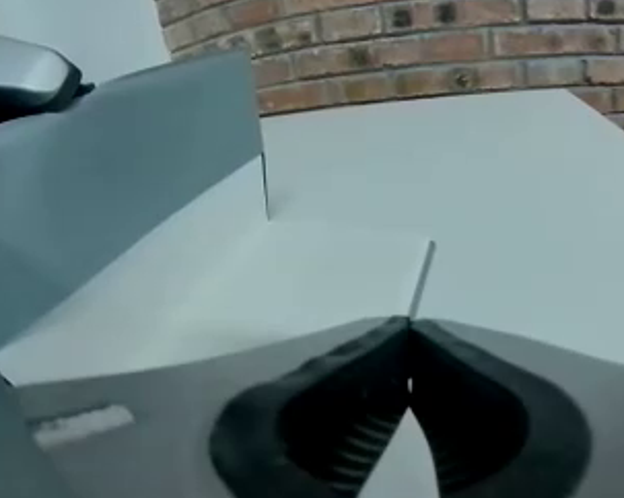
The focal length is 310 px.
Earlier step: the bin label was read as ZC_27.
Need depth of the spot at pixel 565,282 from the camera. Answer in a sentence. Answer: I'd say 156 millimeters.
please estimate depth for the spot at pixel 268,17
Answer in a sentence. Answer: That's 494 millimeters.
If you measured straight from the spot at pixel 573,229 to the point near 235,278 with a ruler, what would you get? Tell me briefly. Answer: Roughly 260 millimeters.
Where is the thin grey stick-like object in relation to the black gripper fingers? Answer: It is at the tips of the black gripper fingers.
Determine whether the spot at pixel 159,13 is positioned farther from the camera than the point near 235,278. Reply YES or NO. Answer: YES
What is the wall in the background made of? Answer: Bricks
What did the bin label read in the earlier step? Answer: ZC_27
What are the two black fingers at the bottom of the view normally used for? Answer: Gripping and holding objects
